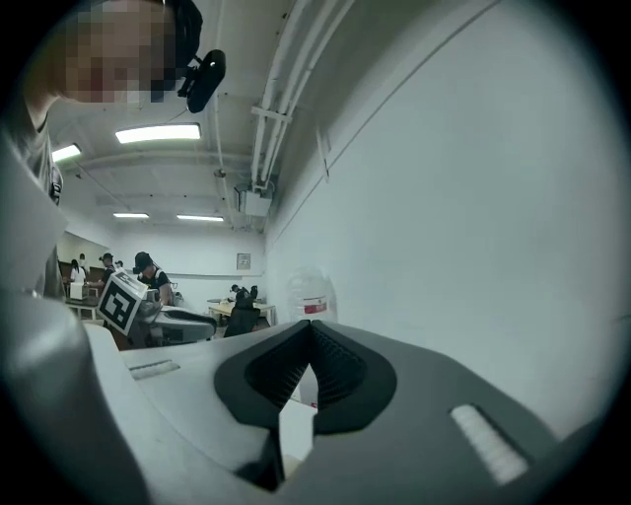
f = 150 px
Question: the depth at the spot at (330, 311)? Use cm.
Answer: 97.0 centimeters

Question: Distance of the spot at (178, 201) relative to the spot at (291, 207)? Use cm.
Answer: 356.5 centimeters

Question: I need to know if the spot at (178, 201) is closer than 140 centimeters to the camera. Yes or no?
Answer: no

